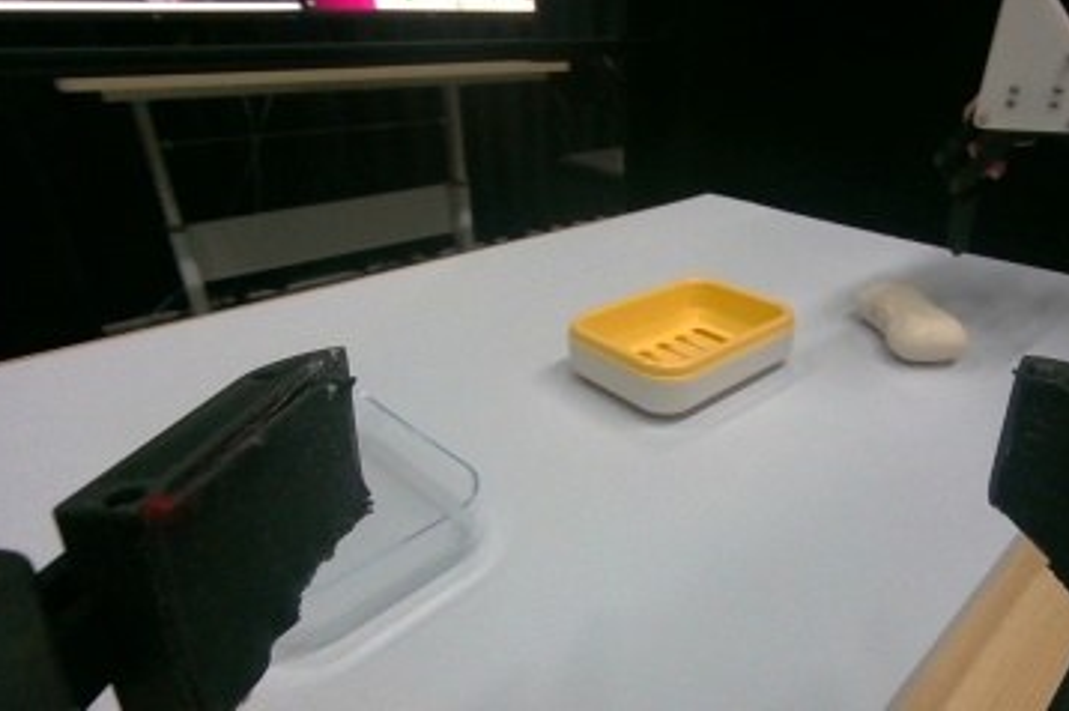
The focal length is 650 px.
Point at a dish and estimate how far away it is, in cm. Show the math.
Location: (679, 342)
Endpoints: (586, 378), (790, 310)
Span in the image = √((790 - 586)² + (378 - 310)²) = 215 px
True span ≈ 13.8 cm
Distance = focal length × true span / span in the image = 650 × 13.8 / 215 = 41.7 cm
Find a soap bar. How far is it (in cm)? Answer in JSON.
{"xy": [915, 318], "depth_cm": 41.7}
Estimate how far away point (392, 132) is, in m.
1.854
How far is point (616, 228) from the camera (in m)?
0.706
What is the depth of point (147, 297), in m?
1.684
